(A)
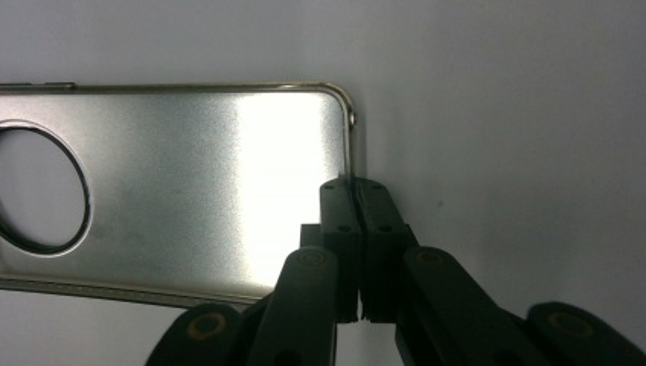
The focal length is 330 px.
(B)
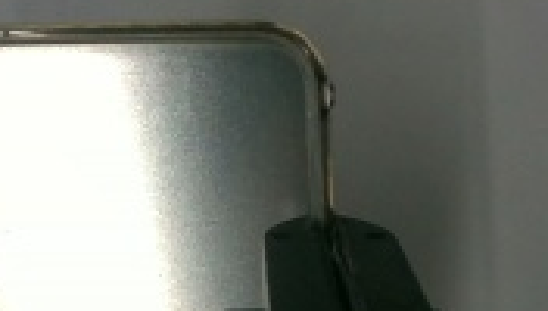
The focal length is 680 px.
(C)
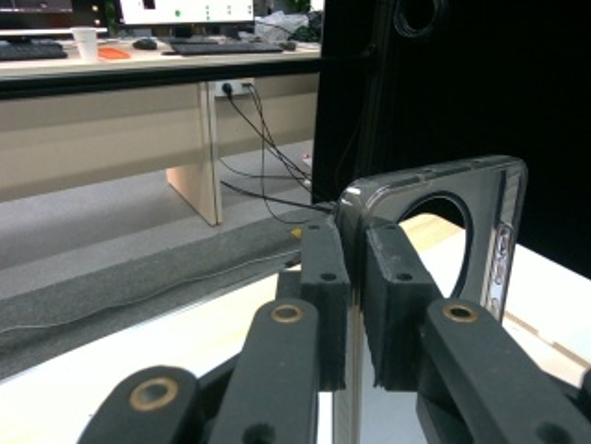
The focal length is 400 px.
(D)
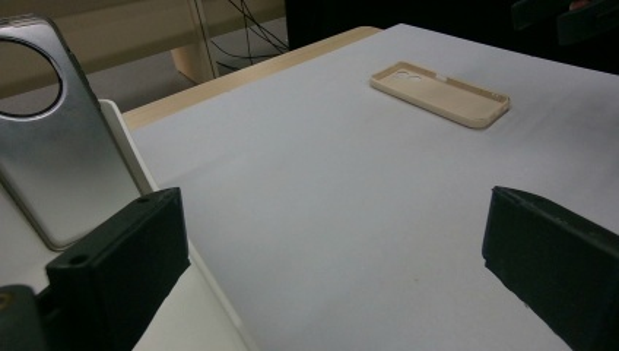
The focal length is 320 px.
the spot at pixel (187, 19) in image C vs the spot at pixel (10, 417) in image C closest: The spot at pixel (10, 417) in image C
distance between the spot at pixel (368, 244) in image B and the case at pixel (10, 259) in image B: 58 millimeters
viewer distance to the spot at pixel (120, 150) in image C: 1545 millimeters
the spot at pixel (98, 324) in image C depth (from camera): 1388 millimeters
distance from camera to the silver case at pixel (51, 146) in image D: 239 millimeters
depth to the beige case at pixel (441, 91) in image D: 426 millimeters
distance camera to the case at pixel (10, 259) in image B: 107 millimeters
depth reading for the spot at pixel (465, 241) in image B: 149 millimeters
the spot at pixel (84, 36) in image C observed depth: 1350 millimeters
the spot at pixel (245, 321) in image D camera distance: 210 millimeters
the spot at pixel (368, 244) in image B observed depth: 94 millimeters
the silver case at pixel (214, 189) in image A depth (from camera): 104 millimeters
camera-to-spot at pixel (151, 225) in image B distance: 102 millimeters
